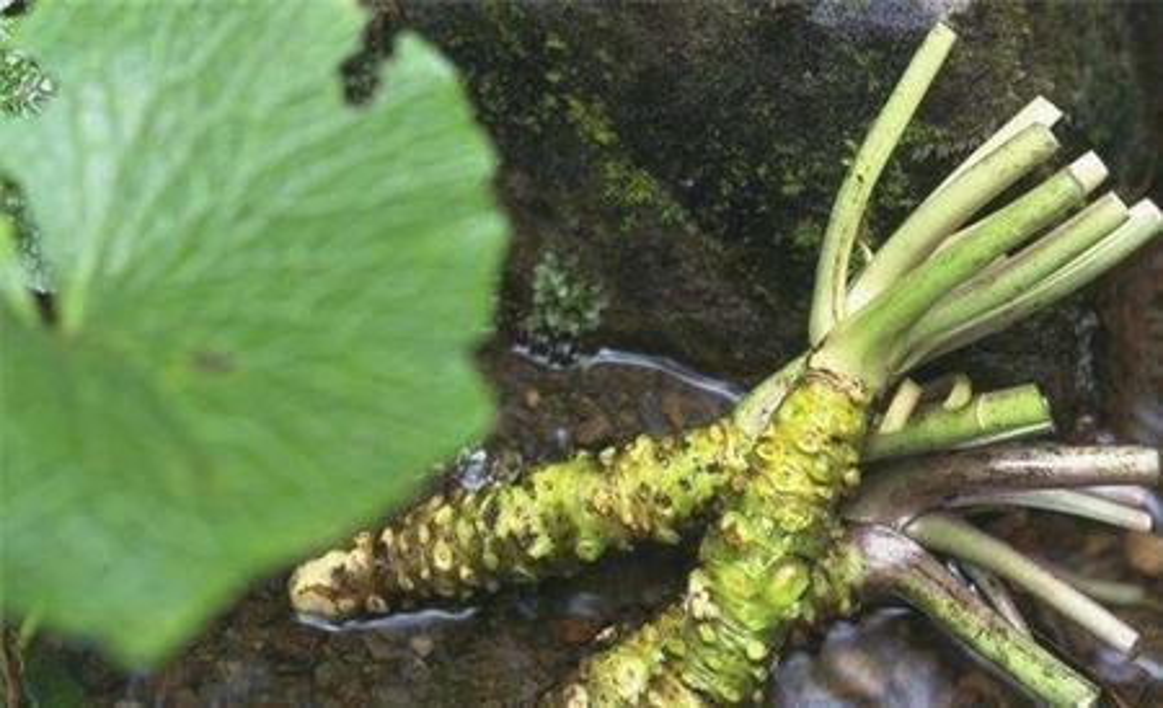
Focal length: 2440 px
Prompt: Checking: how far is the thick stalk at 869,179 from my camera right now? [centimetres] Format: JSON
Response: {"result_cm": 65.0}

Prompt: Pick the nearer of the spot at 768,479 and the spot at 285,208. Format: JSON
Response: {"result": "spot at 285,208"}

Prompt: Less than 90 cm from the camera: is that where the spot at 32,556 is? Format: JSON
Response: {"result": true}

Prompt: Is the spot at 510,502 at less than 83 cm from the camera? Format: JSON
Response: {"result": true}

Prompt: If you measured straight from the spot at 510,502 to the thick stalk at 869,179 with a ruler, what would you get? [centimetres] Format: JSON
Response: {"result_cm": 12.8}

